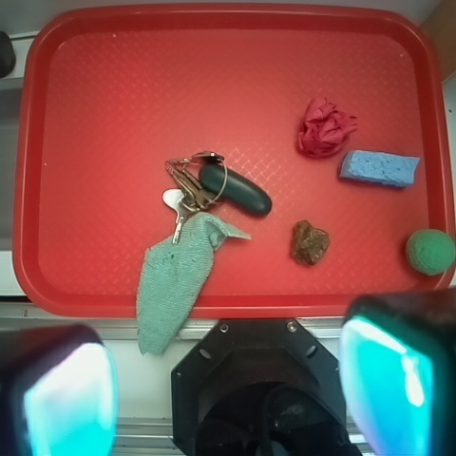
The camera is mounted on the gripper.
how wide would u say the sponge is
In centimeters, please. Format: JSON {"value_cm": 2.8}
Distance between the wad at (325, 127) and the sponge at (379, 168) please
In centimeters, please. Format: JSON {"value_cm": 6.1}
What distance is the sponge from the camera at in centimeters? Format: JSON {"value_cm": 27.6}
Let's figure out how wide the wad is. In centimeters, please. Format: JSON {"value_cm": 4.7}
